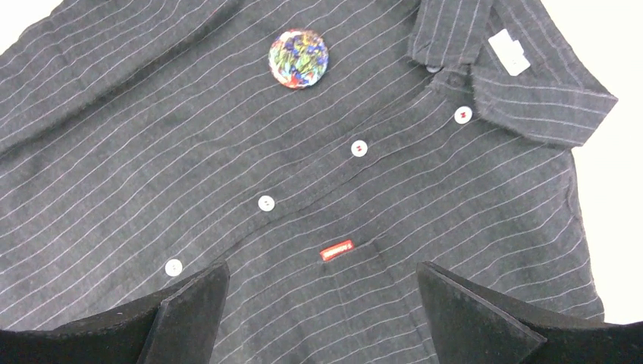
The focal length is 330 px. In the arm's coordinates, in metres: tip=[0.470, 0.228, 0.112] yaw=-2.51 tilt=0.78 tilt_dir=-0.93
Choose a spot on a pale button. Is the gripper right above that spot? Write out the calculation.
Pale button: pixel (360, 148)
Going straight down, the gripper lands at: (323, 242)
Error right in the image ~ 0.027 m
Error up in the image ~ 0.068 m
Image right, in the arm's axes = (cos(yaw), sin(yaw)) = (cos(-2.51), sin(-2.51)) = (-0.807, -0.590)
Image up, in the arm's axes = (-sin(yaw), cos(yaw)) = (0.590, -0.807)
Move = error right * image right + error up * image up = 0.027 * (-0.807, -0.590) + 0.068 * (0.590, -0.807) = (0.018, -0.071) m
New position = tip + move = (0.470, 0.228) + (0.018, -0.071) = (0.488, 0.157) m
Distance to move = sqrt(0.018**2 + (-0.071)**2) = 0.073 m
Lined up (within 0.02 m)? 0.073 >= 0.02, so no
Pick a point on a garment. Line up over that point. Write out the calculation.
Garment: pixel (157, 132)
Going straight down, the gripper lands at: (323, 242)
Error right in the image ~ -0.125 m
Error up in the image ~ 0.082 m
Image right, in the arm's axes = (cos(yaw), sin(yaw)) = (cos(-2.51), sin(-2.51)) = (-0.807, -0.590)
Image up, in the arm's axes = (-sin(yaw), cos(yaw)) = (0.590, -0.807)
Move = error right * image right + error up * image up = -0.125 * (-0.807, -0.590) + 0.082 * (0.590, -0.807) = (0.149, 0.008) m
New position = tip + move = (0.470, 0.228) + (0.149, 0.008) = (0.619, 0.236) m
Distance to move = sqrt(0.149**2 + 0.008**2) = 0.149 m
Lined up before moving (within 0.02 m)? 0.149 >= 0.02, so no
